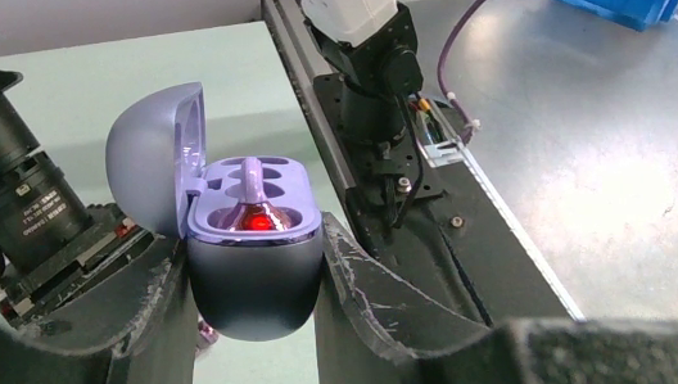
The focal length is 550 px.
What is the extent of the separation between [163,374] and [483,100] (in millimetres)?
565

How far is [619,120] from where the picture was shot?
601 mm

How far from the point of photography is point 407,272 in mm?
450

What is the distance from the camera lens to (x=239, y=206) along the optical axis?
0.352 ft

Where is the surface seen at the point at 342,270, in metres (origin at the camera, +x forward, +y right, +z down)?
(0.102, 0.000, 0.014)

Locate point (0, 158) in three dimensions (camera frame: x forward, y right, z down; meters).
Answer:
(0.293, -0.193, -0.018)

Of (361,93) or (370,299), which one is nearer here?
(370,299)

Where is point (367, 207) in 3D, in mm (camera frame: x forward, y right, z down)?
(493, 23, 13)

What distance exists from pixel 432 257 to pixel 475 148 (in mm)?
146

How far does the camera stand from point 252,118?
57.4cm

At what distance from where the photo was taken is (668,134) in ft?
1.925

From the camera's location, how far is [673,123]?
601mm

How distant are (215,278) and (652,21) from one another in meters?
0.768

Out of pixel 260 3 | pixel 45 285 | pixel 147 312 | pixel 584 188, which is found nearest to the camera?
pixel 147 312

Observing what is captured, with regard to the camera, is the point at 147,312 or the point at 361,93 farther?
the point at 361,93

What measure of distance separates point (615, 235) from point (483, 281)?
0.427 feet

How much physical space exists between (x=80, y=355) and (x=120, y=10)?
2.424 ft

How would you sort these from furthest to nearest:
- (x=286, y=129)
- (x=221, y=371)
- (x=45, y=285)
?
1. (x=286, y=129)
2. (x=221, y=371)
3. (x=45, y=285)

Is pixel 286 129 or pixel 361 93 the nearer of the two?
pixel 361 93

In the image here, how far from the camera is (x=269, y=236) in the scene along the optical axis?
0.331 ft

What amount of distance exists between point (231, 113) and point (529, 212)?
304 millimetres

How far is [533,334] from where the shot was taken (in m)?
0.038

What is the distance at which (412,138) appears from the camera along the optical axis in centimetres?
51.3
